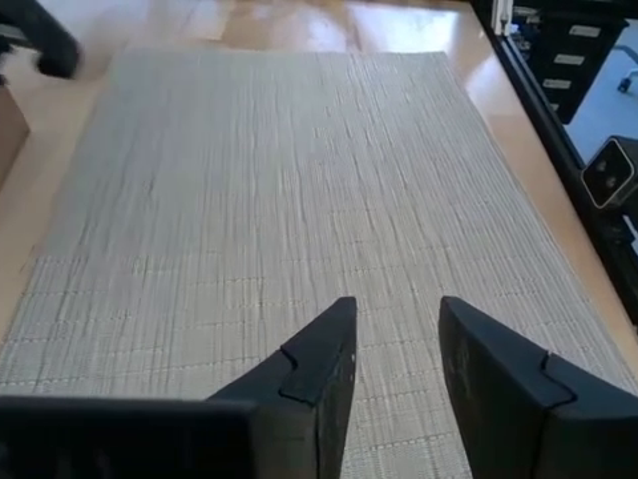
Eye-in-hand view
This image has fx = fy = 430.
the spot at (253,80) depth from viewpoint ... 44.1 centimeters
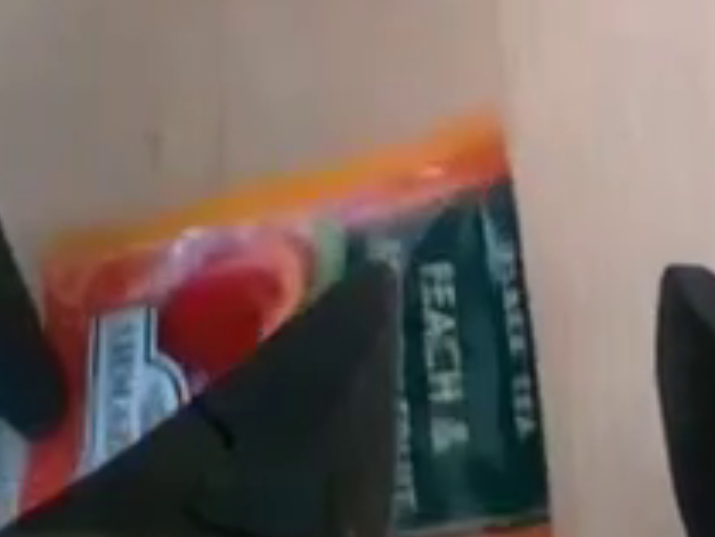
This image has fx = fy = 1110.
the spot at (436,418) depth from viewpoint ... 14.4 centimeters
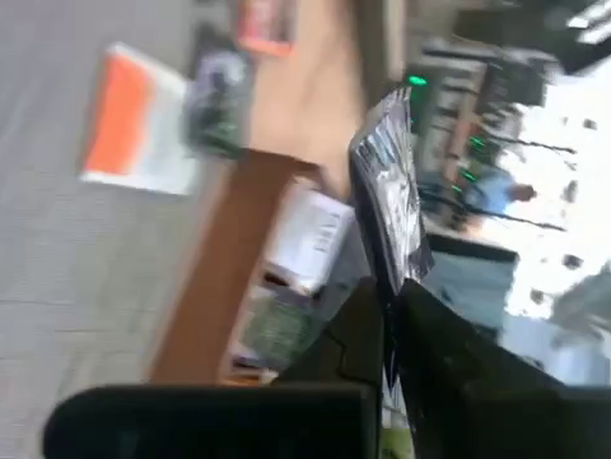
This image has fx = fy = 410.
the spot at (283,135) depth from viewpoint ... 37.9 centimeters
